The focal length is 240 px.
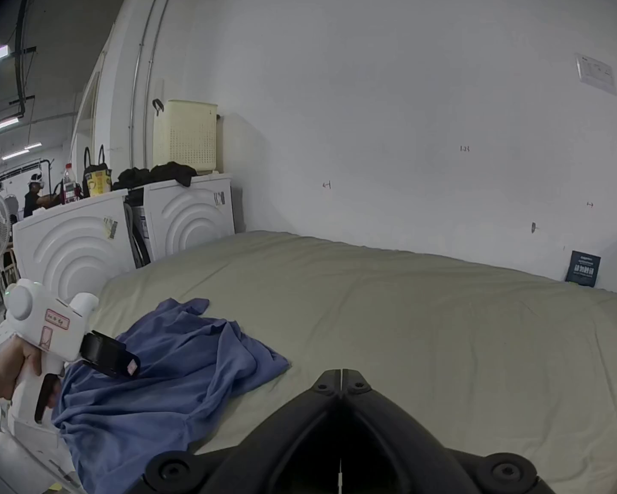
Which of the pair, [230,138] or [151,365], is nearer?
[151,365]

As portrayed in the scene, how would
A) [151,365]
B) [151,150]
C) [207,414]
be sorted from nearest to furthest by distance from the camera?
[207,414] → [151,365] → [151,150]

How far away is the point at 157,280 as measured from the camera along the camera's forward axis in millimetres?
752

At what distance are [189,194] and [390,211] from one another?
1016mm

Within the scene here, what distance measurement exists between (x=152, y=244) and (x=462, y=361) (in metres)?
1.260

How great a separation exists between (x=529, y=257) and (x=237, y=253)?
1.247 metres

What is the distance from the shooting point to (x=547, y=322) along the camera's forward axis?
14.97 inches

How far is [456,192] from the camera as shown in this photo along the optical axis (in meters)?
0.873

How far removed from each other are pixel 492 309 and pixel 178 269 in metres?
1.022

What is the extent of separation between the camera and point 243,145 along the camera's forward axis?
146.6cm

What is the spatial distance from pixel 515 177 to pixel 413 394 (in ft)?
3.101

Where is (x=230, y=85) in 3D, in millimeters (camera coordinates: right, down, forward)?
(-572, -1114, 1416)

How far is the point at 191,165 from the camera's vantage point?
136.3 centimetres

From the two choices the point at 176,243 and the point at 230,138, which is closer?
the point at 176,243

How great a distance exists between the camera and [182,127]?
4.117ft

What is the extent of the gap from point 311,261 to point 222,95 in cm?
143.7

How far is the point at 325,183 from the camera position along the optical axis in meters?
1.213

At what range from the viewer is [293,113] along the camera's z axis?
121.2cm

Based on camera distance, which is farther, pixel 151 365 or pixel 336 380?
pixel 151 365

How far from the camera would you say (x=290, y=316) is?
0.533m

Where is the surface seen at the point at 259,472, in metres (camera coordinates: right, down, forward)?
(-0.015, 0.055, 0.042)

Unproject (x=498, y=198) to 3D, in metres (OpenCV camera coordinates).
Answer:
(0.764, -0.219, 0.775)

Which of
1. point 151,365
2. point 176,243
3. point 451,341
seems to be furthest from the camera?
point 176,243
